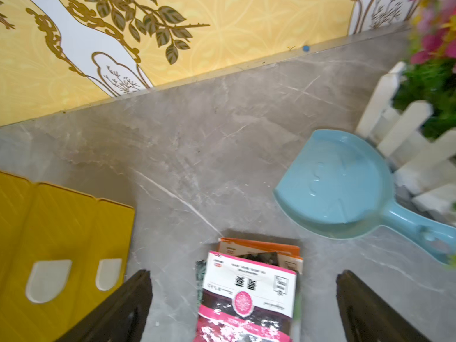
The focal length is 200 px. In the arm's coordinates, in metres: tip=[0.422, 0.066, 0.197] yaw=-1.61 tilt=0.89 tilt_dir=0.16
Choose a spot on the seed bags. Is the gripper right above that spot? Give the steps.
Seed bags: pixel (249, 291)
Going straight down, the gripper lands at: (268, 266)
Error right in the picture ≈ -0.024 m
Error up in the picture ≈ -0.026 m
Picture right, in the arm's axes = (cos(yaw), sin(yaw)) = (cos(-1.61), sin(-1.61)) = (-0.039, -0.999)
Picture up, in the arm's axes = (-sin(yaw), cos(yaw)) = (0.999, -0.039)
Move = error right × picture right + error up × picture up = -0.024 × (-0.039, -0.999) + (-0.026) × (0.999, -0.039) = (-0.025, 0.025) m
Goal = tip + move = (0.422, 0.066) + (-0.025, 0.025) = (0.397, 0.091) m
Length of the move = √((-0.025)² + 0.025²) = 0.035 m
Lined up (within 0.02 m)? 0.035 ≥ 0.02, so no
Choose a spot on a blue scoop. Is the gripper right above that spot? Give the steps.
Blue scoop: pixel (339, 189)
Going straight down, the gripper lands at: (268, 266)
Error right in the picture ≈ 0.100 m
Error up in the picture ≈ 0.093 m
Picture right, in the arm's axes = (cos(yaw), sin(yaw)) = (cos(-1.61), sin(-1.61)) = (-0.039, -0.999)
Picture up, in the arm's axes = (-sin(yaw), cos(yaw)) = (0.999, -0.039)
Move = error right × picture right + error up × picture up = 0.100 × (-0.039, -0.999) + 0.093 × (0.999, -0.039) = (0.089, -0.104) m
Goal = tip + move = (0.422, 0.066) + (0.089, -0.104) = (0.511, -0.038) m
Length of the move = √(0.089² + (-0.104)²) = 0.137 m
Lined up (within 0.02 m)? 0.137 ≥ 0.02, so no
